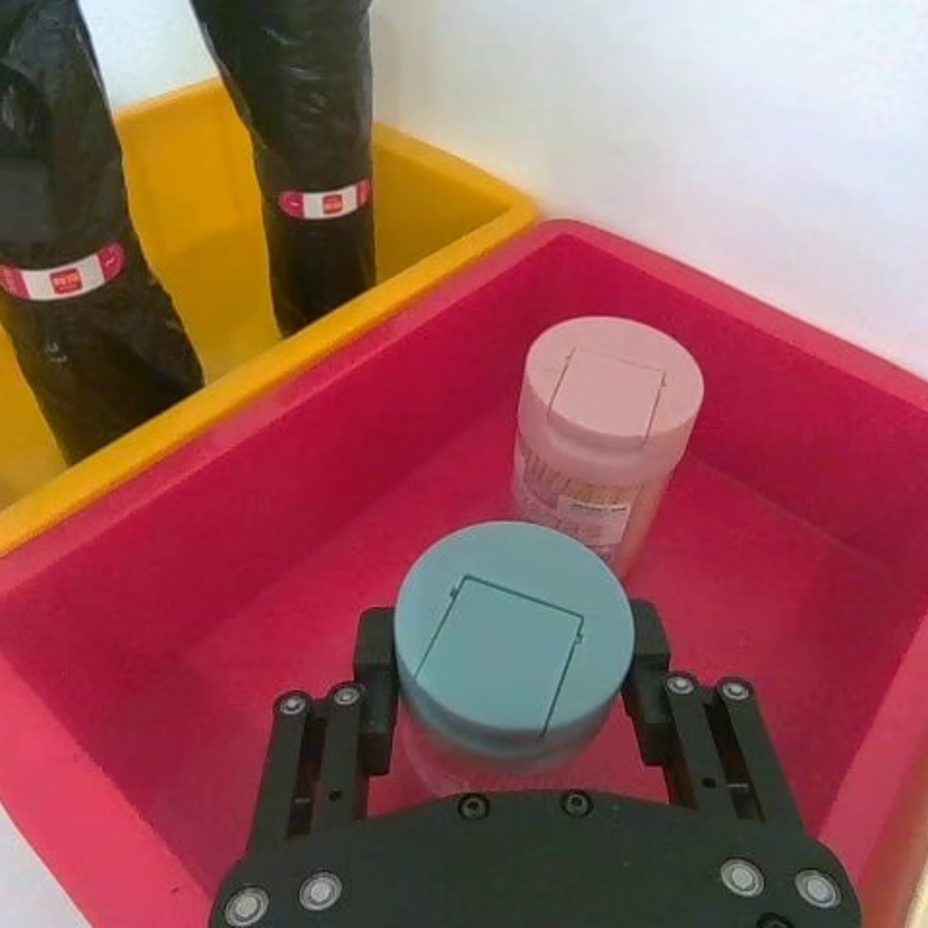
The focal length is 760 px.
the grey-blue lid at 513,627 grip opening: 5 cm
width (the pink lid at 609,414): 5 cm
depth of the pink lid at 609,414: 20 cm
